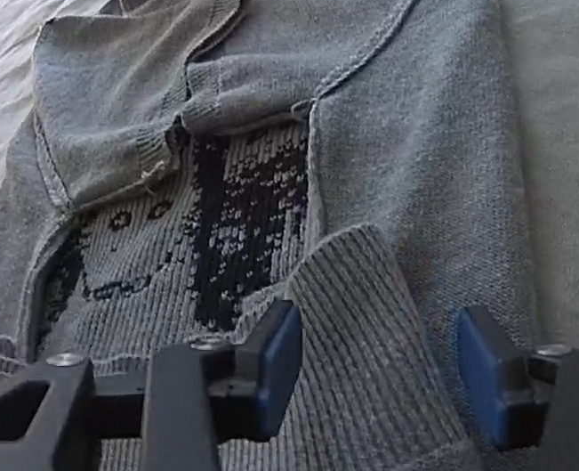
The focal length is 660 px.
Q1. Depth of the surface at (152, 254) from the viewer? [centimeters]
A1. 26.4 centimetres

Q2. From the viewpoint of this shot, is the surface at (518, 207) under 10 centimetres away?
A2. nope

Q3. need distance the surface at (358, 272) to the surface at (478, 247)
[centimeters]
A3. 4.0 centimetres

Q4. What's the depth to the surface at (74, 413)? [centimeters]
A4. 8.3 centimetres

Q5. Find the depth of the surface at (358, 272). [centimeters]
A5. 16.1 centimetres

